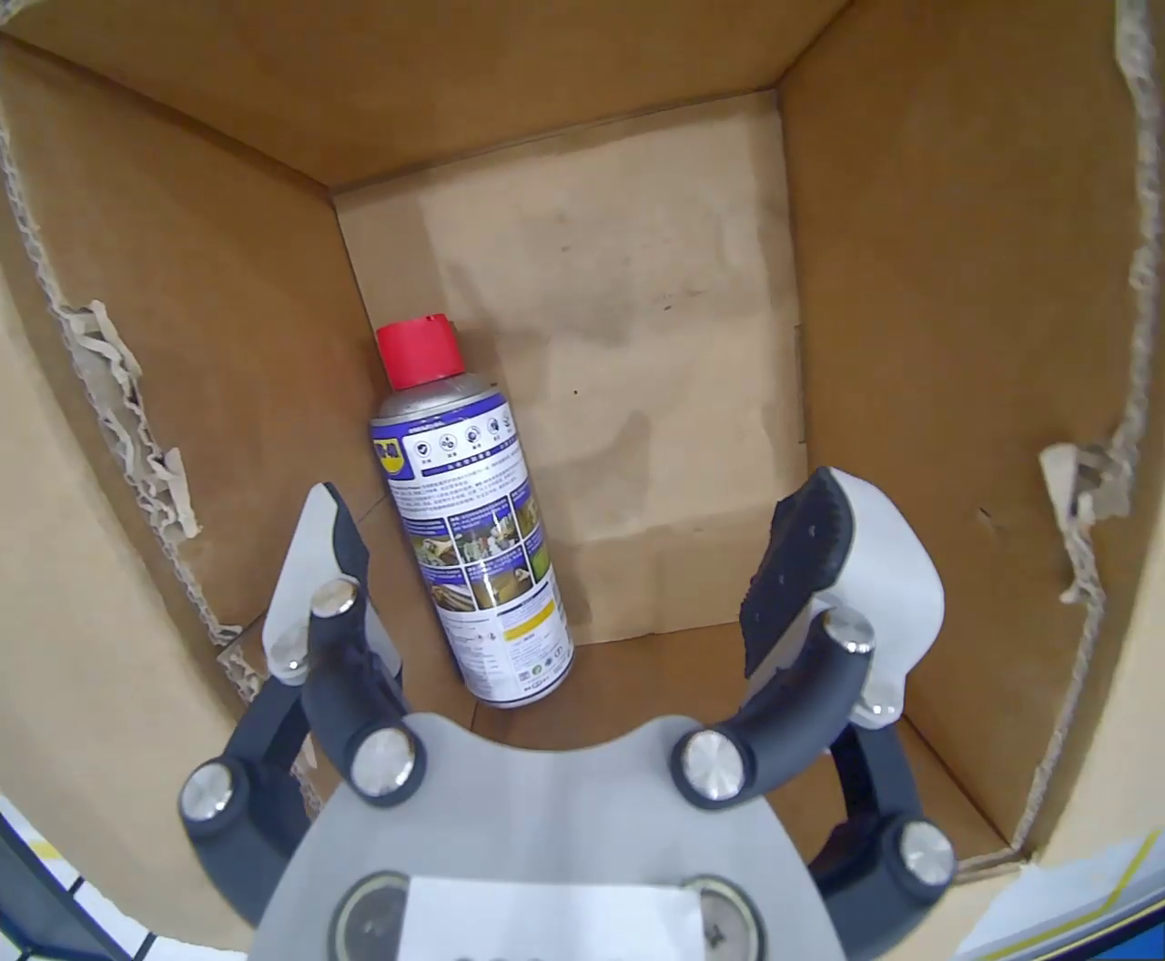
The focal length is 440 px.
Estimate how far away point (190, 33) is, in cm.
8.6
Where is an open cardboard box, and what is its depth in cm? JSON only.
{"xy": [955, 272], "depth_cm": 12.4}
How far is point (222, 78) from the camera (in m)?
0.106
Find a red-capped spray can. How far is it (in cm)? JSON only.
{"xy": [472, 528], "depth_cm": 19.1}
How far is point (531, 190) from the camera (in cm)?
20.5
